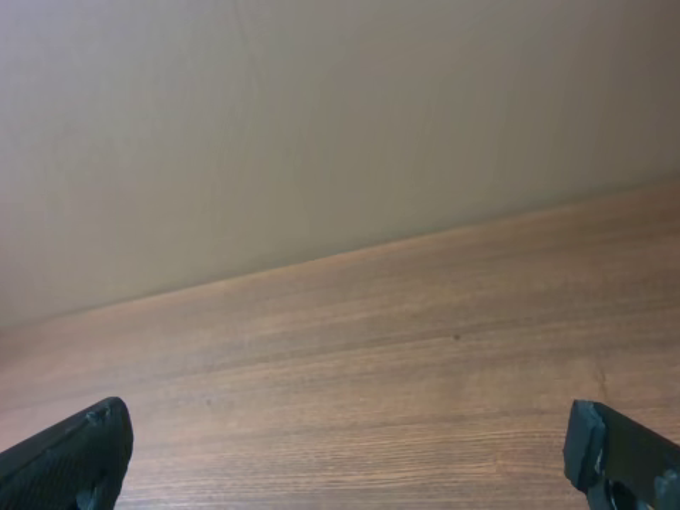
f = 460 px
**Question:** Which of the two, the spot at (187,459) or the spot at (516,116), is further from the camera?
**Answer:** The spot at (516,116).

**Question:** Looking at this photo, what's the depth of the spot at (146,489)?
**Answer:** Approximately 374 millimeters.

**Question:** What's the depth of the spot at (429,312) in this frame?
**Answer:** Approximately 460 millimeters.

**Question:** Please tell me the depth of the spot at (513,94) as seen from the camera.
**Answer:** Approximately 535 millimeters.

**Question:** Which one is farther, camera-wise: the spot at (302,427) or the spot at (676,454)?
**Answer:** The spot at (302,427).

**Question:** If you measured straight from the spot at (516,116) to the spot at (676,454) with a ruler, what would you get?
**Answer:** Approximately 542 millimeters.

